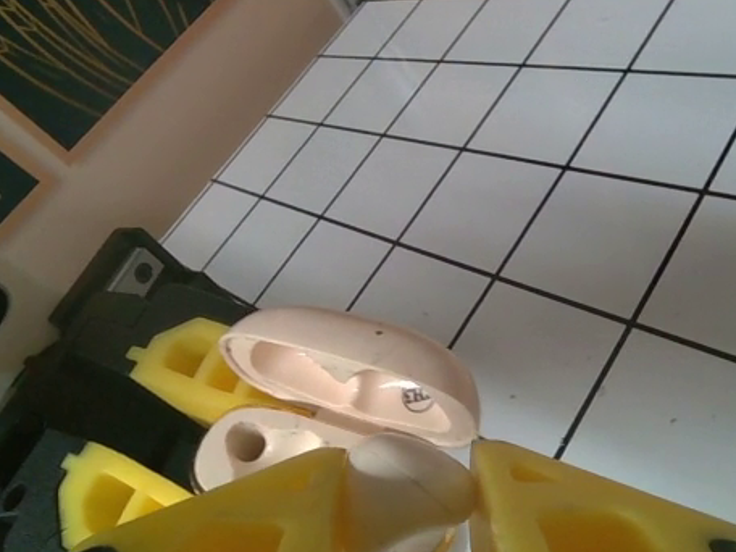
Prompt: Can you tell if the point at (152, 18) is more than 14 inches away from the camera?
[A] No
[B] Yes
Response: B

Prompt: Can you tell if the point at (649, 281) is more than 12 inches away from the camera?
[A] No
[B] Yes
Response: B

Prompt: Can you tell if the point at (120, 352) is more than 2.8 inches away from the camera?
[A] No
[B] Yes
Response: B

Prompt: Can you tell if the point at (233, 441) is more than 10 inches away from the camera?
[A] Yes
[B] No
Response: B

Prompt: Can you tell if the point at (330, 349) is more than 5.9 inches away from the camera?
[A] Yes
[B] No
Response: B

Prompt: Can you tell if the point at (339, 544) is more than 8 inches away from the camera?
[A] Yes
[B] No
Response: B

